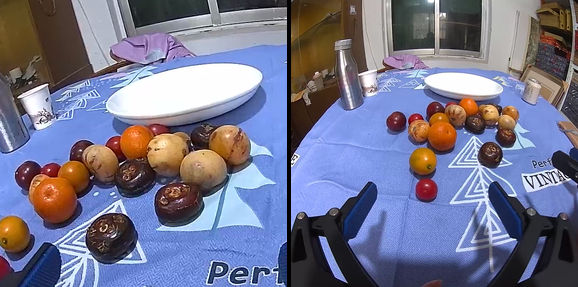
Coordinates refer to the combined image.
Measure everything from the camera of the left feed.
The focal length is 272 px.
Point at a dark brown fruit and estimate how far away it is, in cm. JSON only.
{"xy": [111, 238], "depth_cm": 20.7}
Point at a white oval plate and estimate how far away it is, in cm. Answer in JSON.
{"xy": [183, 95], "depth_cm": 47.4}
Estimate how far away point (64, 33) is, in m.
1.331
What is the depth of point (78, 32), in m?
1.458
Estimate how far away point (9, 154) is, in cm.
46.3
